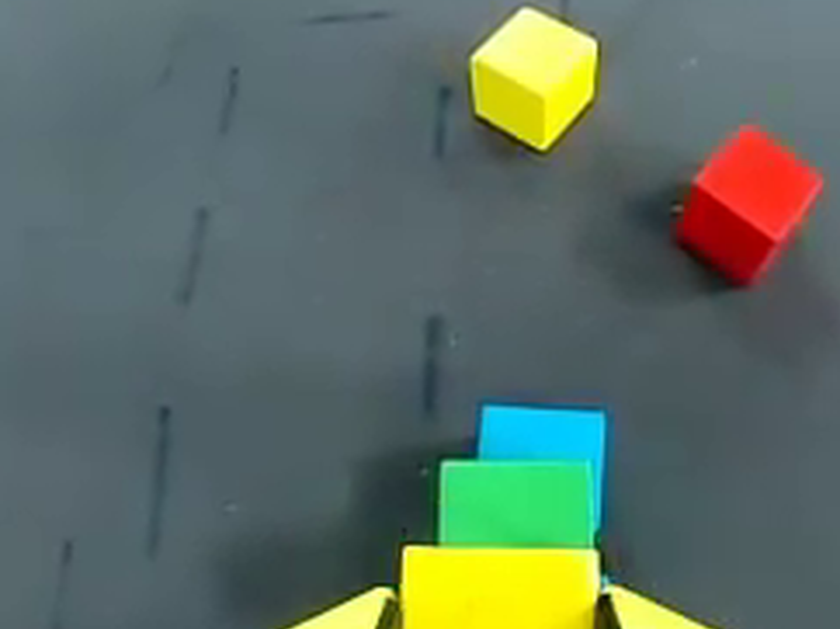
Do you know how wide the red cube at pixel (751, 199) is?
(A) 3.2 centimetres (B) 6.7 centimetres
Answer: (A)
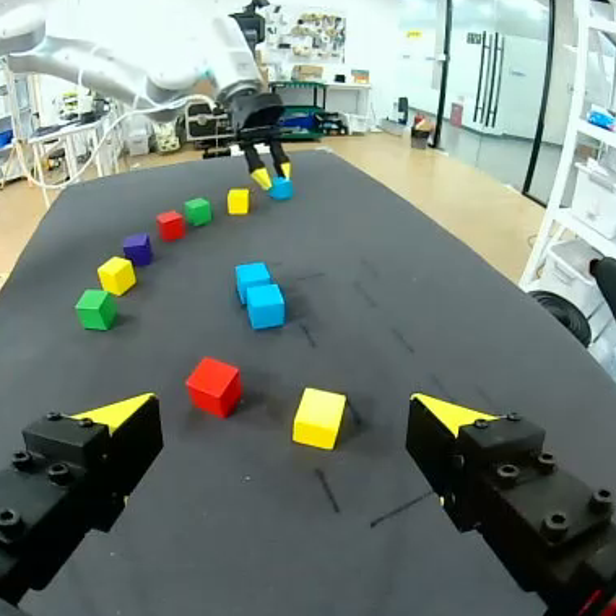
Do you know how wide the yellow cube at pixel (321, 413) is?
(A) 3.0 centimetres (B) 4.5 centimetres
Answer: (A)
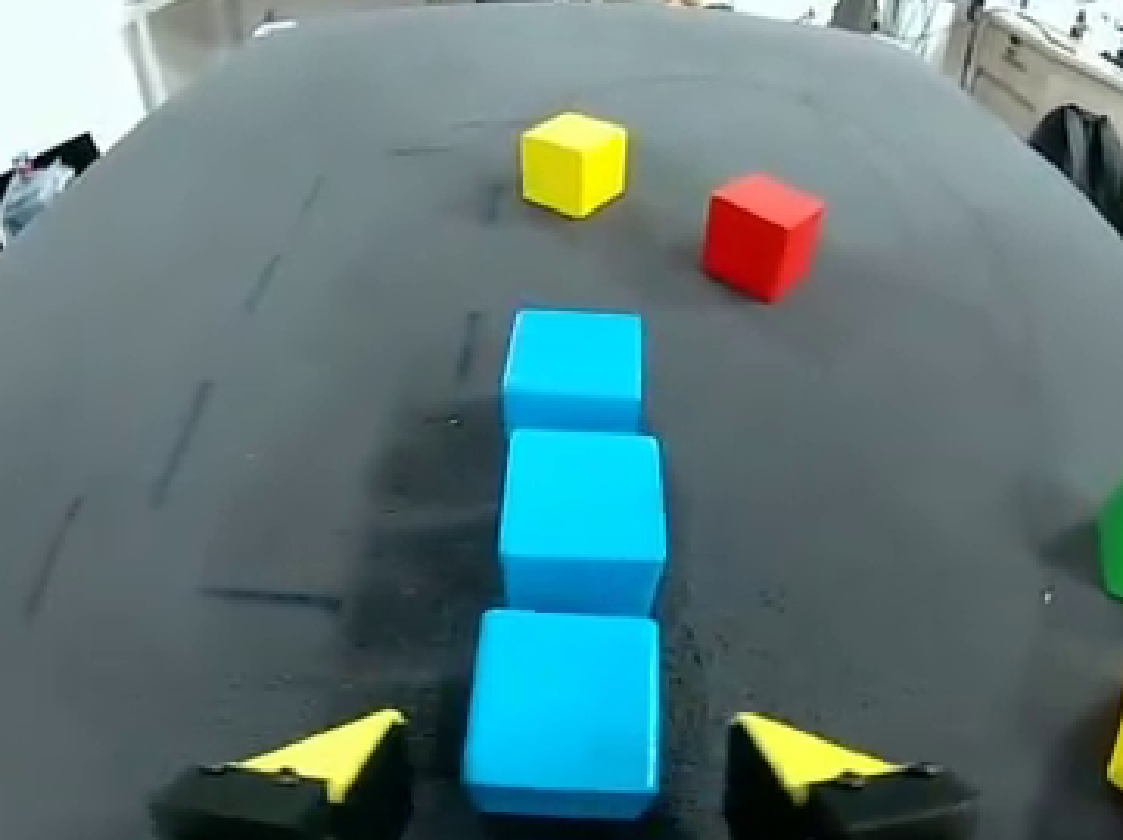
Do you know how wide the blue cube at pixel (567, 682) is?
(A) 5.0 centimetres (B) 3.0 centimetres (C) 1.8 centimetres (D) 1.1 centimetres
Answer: (B)
